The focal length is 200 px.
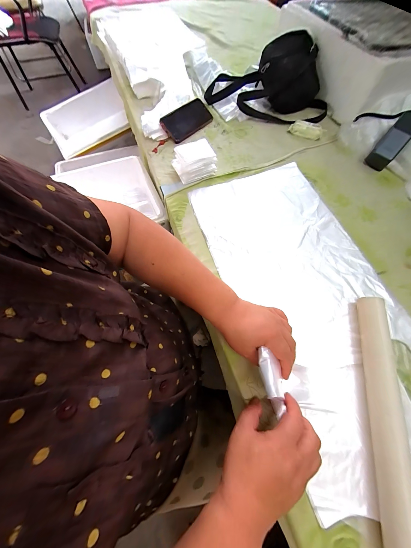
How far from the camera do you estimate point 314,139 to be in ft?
1.922

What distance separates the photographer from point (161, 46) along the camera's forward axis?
0.736 meters

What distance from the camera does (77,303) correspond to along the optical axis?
17.6 centimetres

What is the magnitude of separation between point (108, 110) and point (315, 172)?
53.05 inches

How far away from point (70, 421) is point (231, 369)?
248mm

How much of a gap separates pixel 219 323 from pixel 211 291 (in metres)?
0.049

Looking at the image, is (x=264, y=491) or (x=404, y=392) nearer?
(x=264, y=491)

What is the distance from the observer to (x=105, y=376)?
181 mm

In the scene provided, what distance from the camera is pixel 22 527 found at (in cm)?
11.1

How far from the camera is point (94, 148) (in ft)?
3.975

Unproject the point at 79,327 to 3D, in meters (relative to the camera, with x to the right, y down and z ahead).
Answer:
(-0.107, 0.046, 0.171)

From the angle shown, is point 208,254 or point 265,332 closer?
point 265,332

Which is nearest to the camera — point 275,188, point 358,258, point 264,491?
point 264,491

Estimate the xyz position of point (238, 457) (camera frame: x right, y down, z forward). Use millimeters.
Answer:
(39, 217, 238)

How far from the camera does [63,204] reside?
0.210 m

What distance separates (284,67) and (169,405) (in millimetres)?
886

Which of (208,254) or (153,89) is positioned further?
(153,89)

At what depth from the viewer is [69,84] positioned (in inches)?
68.20

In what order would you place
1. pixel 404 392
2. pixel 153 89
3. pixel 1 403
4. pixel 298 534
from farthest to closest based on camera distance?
pixel 153 89 > pixel 404 392 > pixel 298 534 > pixel 1 403

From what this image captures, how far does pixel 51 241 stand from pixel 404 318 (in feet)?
1.824

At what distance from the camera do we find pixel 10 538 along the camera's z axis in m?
0.106

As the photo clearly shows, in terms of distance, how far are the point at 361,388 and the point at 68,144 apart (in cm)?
204.4

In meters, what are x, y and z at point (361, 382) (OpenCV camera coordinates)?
(0.257, 0.178, 0.329)
